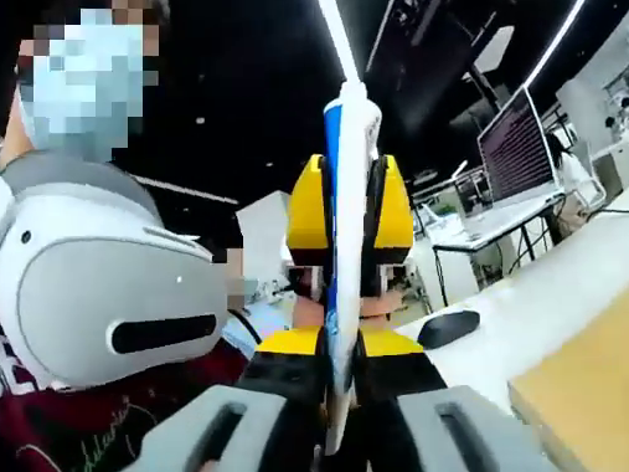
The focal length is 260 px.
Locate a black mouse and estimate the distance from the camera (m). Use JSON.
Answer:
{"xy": [448, 327], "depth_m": 0.337}

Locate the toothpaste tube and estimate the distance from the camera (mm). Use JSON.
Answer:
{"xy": [346, 162], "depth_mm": 91}

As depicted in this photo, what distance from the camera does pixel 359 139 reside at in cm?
9.1

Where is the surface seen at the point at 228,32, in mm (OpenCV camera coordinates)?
(-842, -1845, 1793)

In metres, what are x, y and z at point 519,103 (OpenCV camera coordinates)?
(0.466, -0.296, 0.405)

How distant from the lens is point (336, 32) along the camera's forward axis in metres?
1.694

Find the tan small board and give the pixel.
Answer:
[622, 360]

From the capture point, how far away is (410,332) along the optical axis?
448mm

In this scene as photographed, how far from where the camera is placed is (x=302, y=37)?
2054 millimetres

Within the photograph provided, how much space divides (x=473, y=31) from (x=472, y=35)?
1.2 centimetres

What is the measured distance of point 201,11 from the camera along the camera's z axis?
4.842 feet

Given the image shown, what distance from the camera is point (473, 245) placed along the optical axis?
0.410 meters

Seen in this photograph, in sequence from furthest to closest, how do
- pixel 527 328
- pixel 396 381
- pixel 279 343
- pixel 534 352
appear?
pixel 527 328, pixel 534 352, pixel 279 343, pixel 396 381

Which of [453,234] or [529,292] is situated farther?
[453,234]

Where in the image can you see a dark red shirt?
(1, 360)

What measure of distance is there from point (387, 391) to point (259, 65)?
114.39 inches

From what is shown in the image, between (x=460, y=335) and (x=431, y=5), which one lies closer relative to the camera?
(x=460, y=335)

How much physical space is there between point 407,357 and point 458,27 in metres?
0.722

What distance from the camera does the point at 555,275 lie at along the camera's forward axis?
0.300 m

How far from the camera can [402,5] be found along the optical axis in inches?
20.72

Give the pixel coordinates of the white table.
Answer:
[572, 273]

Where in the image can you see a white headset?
[101, 273]

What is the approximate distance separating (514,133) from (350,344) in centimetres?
66.9
